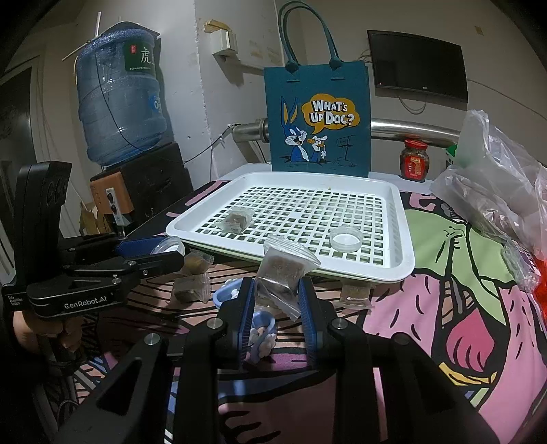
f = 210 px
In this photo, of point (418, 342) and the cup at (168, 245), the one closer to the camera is point (418, 342).
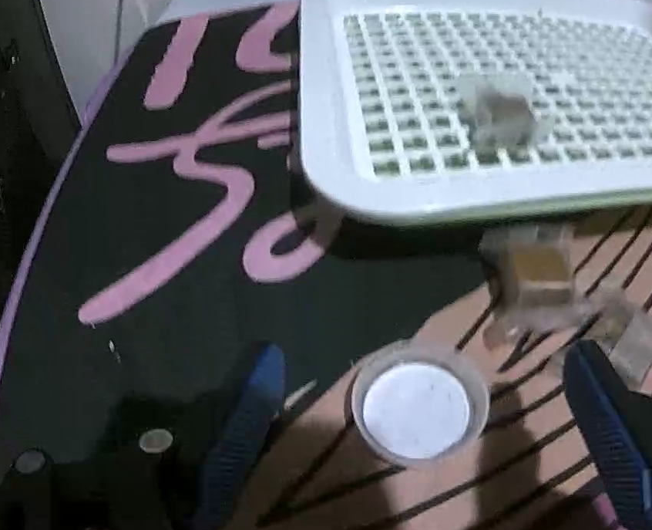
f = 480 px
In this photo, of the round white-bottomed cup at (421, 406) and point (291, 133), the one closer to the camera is the round white-bottomed cup at (421, 406).
